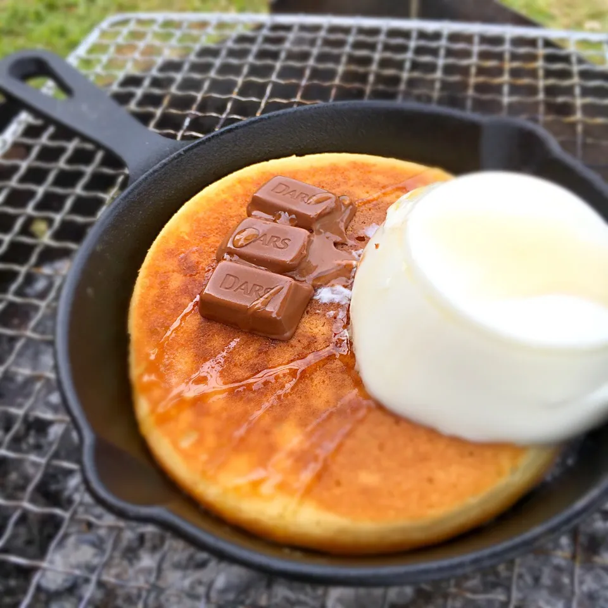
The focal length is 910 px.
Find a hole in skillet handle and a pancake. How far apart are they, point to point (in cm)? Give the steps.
Hole in skillet handle: pixel (40, 76), depth ≈ 30.7 cm
Pancake: pixel (299, 394), depth ≈ 24.1 cm
Offset across the image ≈ 13.4 cm
Depth offset = 30.7 − 24.1 = 6.6 cm
Total distance = √(offset across the image² + depth offset²) = √(13.4² + 6.6²) = 14.9 cm
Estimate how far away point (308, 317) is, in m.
0.25
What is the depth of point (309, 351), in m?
0.25
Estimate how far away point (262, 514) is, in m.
0.23
